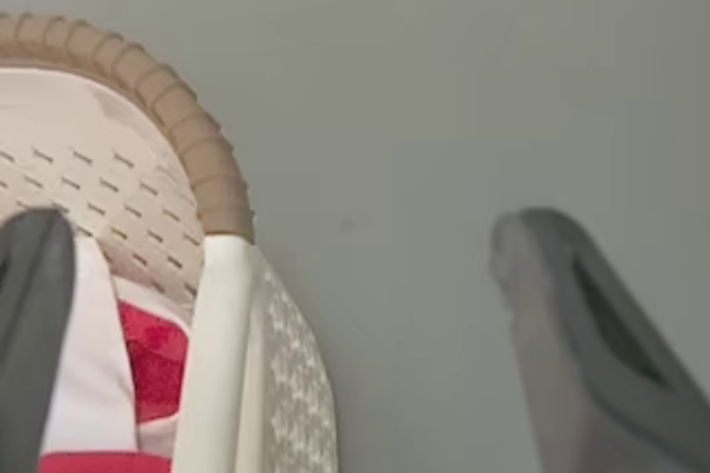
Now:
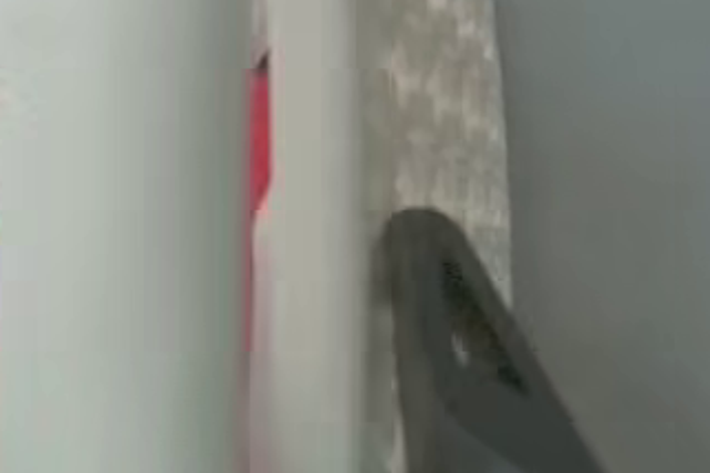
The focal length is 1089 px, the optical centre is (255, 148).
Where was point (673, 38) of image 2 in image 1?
[478, 447]
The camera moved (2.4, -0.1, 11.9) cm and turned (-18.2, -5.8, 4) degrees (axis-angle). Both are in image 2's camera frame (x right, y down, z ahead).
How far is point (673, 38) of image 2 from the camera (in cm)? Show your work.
Same point in image 1: (478, 447)
Lens distortion: small
Without the rotation = (478, 447) rotated by (18.2, 5.8, -4) degrees = (595, 77)
Shift in x = 595 − 673 = -78 px
Pixels from centre = 595 − 255 = 340 px
Depth = (focal length × move right − pixels from centre × move ahead) / shift = (1089 × 2.4 − 340 × 11.9) / (-78) = (2613.6 − 4046) / (-78) = -1432.4 / (-78) = 18.4 cm
